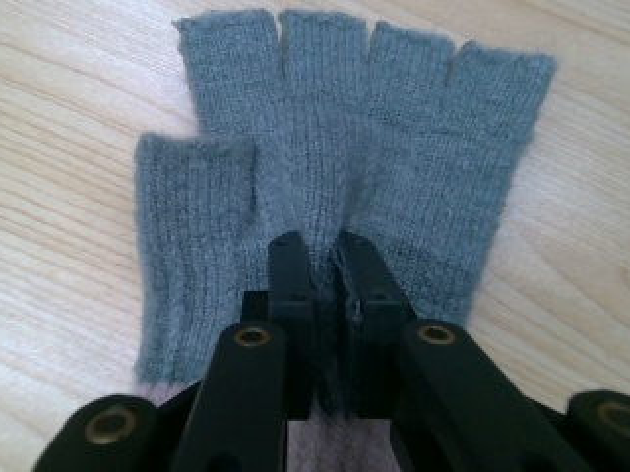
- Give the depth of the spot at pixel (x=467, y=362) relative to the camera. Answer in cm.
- It's about 6.3 cm away.
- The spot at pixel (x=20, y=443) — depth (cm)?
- Maybe 11.4 cm.
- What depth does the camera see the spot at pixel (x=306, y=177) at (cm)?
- Around 9.9 cm.
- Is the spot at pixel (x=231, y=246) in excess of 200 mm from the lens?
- no
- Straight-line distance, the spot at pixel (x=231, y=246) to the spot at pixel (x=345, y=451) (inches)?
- roughly 2.2 in
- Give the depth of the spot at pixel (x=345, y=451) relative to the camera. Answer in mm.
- I'd estimate 101 mm.
